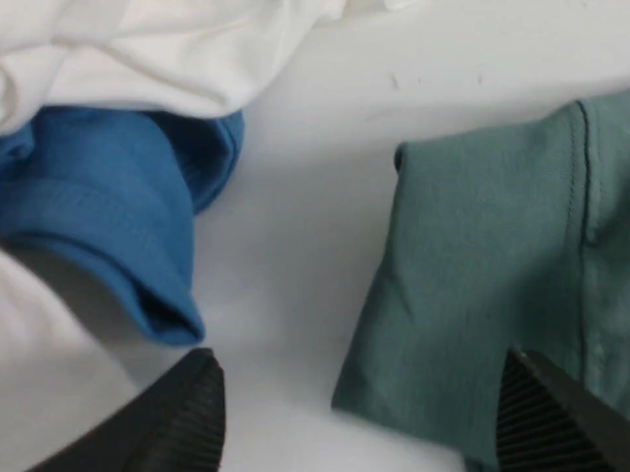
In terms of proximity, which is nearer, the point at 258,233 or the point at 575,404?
the point at 575,404

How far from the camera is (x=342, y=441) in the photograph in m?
0.154

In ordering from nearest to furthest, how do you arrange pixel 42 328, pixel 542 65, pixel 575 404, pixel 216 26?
pixel 575 404 → pixel 42 328 → pixel 216 26 → pixel 542 65

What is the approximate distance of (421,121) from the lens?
7.33 inches

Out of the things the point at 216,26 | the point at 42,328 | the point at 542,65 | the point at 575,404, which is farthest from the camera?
the point at 542,65

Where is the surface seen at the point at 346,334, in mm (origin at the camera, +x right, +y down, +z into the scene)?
(9, 27, 164)

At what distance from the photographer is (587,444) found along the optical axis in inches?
3.11

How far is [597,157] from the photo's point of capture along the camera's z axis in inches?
6.60

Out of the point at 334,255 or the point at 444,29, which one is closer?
the point at 334,255

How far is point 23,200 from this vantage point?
13.9 centimetres

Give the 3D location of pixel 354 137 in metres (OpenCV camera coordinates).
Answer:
(0.012, -0.031, 0.186)

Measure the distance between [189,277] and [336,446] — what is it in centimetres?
5.9

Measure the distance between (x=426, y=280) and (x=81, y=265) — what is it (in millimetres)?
87

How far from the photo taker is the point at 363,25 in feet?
0.654

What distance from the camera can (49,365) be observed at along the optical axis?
14.0 cm

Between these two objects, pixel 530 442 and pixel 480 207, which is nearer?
pixel 530 442

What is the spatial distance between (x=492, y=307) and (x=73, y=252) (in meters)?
0.107

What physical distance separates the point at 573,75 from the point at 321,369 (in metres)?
0.123

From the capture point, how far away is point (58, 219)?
140mm

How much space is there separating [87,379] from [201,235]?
5.1cm

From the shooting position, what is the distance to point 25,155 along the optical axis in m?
0.145

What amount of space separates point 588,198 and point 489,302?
42 mm

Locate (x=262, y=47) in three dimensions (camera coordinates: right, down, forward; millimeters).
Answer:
(-15, -53, 170)
